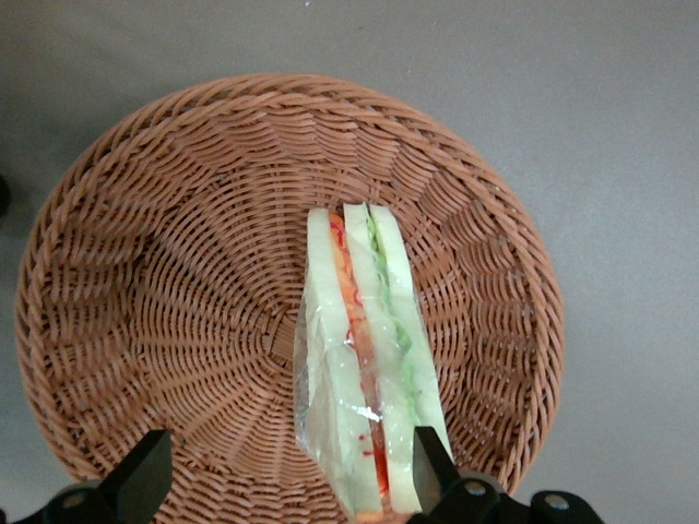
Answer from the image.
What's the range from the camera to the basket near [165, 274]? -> about 10.2 inches
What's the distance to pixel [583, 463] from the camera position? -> about 11.5 inches
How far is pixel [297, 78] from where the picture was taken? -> about 7.8 inches
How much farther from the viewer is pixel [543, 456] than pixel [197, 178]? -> about 2.0 inches
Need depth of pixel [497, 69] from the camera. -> about 9.6 inches
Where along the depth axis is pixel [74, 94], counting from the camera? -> about 10.0 inches
